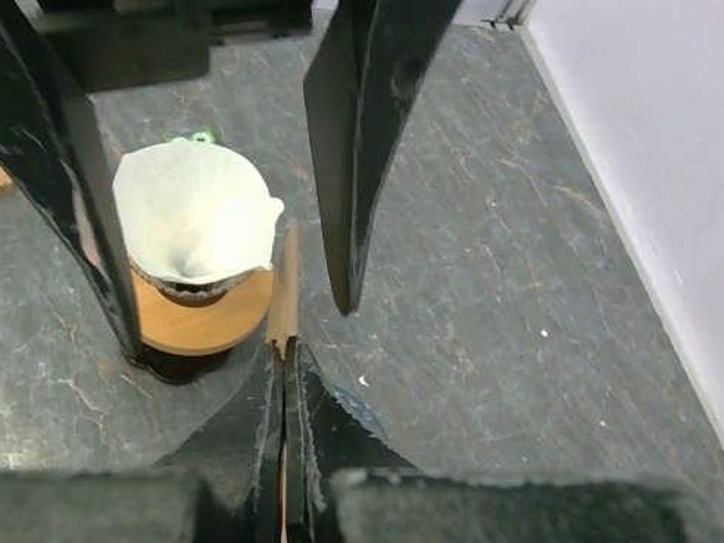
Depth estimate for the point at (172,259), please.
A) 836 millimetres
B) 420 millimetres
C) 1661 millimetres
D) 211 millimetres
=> B
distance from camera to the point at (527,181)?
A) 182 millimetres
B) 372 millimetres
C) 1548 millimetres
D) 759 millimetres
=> D
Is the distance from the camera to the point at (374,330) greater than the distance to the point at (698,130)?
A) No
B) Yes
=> A
